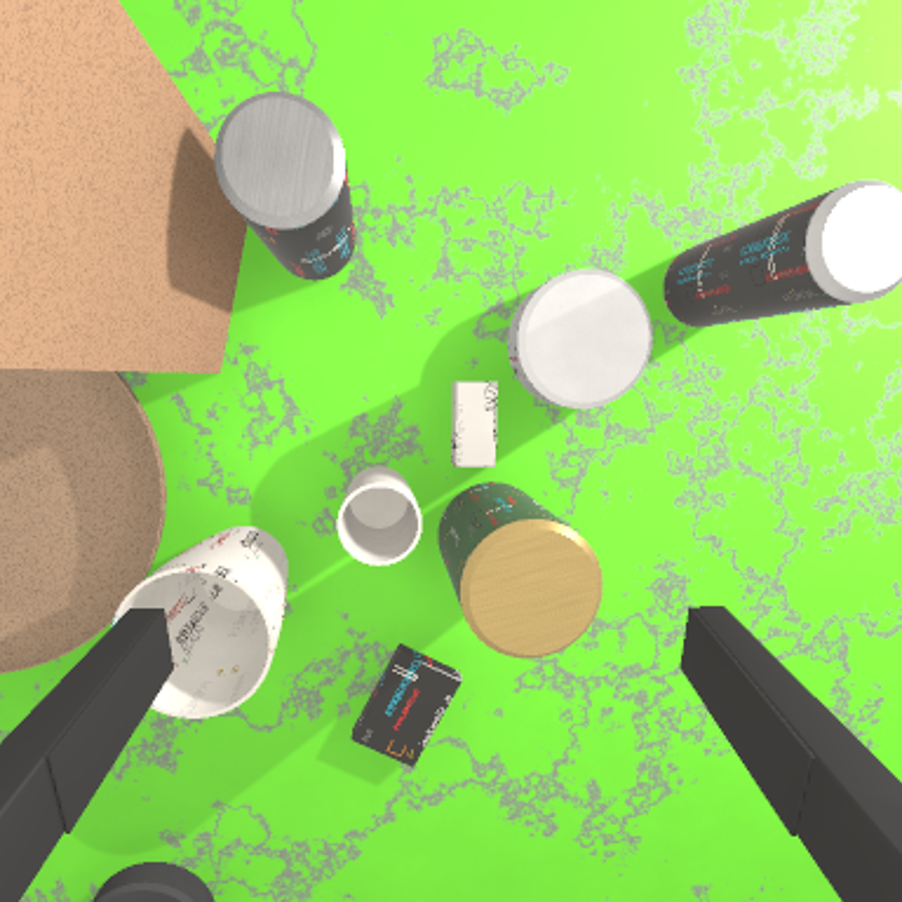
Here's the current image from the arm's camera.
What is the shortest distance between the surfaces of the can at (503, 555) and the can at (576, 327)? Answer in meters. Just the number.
0.060
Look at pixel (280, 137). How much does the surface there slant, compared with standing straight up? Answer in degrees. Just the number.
90
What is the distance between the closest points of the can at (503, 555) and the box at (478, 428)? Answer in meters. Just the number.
0.013
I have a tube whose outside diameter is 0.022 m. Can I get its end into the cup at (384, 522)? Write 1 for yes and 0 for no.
1
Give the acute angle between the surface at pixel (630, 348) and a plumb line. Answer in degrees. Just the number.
90
